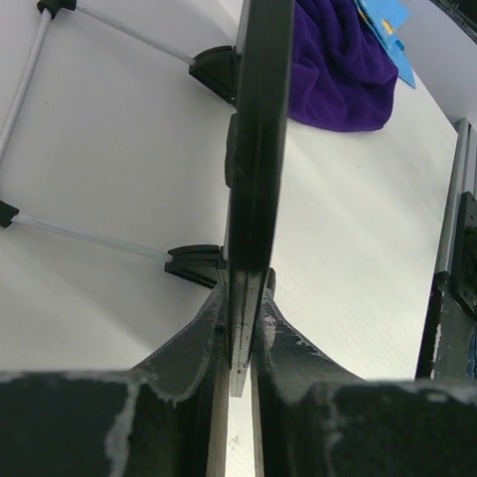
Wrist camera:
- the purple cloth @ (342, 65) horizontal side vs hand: Right.
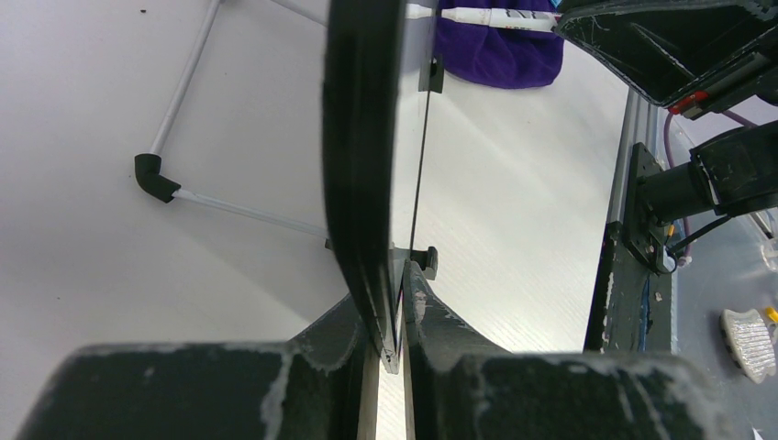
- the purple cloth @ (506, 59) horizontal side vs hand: Right.
